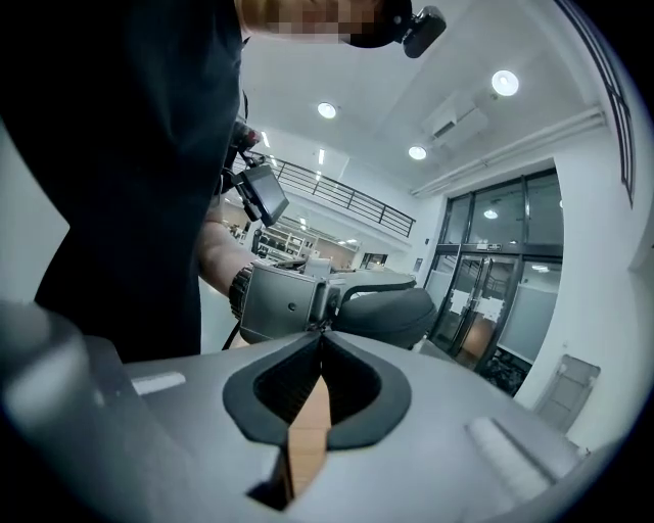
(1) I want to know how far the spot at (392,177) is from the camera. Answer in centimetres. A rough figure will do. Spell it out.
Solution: Five hundred twelve centimetres
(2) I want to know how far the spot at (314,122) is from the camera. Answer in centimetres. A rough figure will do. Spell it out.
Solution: Four hundred twelve centimetres
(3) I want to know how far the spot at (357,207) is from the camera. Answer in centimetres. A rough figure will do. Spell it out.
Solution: Four hundred seventy-nine centimetres
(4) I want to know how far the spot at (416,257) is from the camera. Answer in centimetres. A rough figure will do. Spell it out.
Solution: Four hundred forty-seven centimetres
